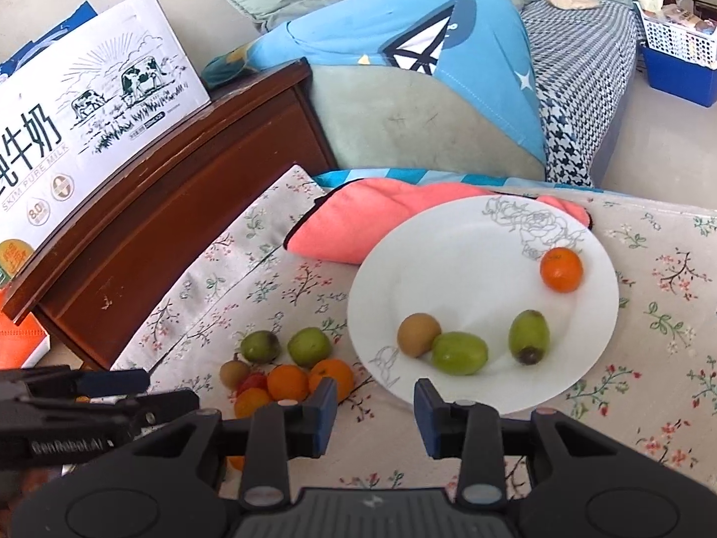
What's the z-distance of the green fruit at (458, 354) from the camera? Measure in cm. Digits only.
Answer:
22.3
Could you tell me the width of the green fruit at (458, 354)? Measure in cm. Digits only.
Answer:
3.5
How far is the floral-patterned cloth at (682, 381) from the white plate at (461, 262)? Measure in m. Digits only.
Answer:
0.199
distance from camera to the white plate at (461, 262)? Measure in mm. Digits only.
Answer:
300
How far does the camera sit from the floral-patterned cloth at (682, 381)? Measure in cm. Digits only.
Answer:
17.4
